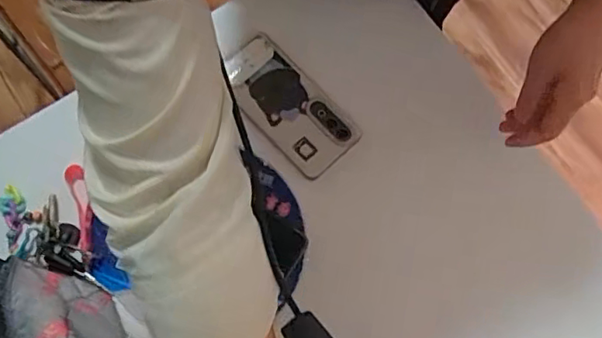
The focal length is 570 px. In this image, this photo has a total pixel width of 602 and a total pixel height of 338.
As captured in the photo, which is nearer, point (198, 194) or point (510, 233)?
point (198, 194)

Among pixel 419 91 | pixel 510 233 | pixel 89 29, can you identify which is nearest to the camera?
pixel 89 29

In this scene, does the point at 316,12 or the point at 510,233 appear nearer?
the point at 510,233

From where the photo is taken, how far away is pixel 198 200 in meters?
0.321

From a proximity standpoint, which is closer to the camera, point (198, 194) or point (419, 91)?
point (198, 194)

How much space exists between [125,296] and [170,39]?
13.23 inches

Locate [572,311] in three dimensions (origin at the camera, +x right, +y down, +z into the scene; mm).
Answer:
(286, 150, 596)

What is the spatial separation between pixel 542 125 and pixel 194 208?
0.333 metres

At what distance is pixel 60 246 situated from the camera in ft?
1.804

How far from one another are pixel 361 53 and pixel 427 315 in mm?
339

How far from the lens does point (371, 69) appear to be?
73.7 cm

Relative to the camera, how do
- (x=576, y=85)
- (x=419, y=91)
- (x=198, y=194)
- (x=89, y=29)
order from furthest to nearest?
(x=419, y=91) → (x=576, y=85) → (x=198, y=194) → (x=89, y=29)

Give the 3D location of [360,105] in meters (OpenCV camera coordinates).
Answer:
(0.077, -0.083, 0.737)

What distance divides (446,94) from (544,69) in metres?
0.237

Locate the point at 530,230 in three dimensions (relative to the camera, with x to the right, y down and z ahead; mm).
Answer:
(263, 71, 650)

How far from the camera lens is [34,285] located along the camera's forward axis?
1.414 feet

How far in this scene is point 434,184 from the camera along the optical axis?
711 mm

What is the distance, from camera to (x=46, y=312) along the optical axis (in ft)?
1.339

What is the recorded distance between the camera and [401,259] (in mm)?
699

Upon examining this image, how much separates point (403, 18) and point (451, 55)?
0.258 ft

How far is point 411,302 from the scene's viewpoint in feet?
2.222

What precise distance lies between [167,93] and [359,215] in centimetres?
45.8

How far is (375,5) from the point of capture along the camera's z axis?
28.83 inches
